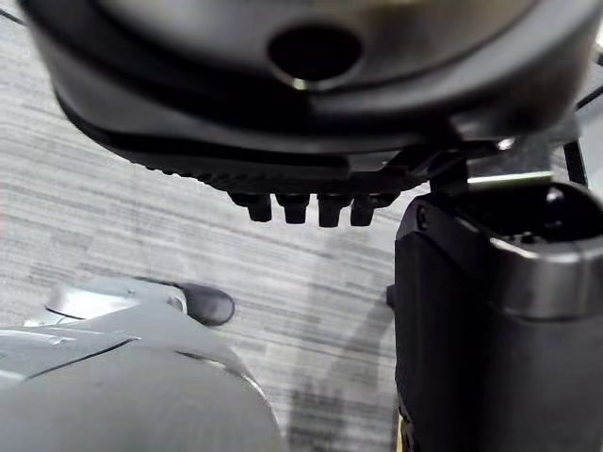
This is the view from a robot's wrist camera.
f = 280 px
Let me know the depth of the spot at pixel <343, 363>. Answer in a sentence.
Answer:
I'd estimate 607 mm.
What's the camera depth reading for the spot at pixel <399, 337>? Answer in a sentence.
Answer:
Its depth is about 85 mm.
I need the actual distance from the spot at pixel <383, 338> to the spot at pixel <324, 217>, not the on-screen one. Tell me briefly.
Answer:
Somewhere around 595 mm.
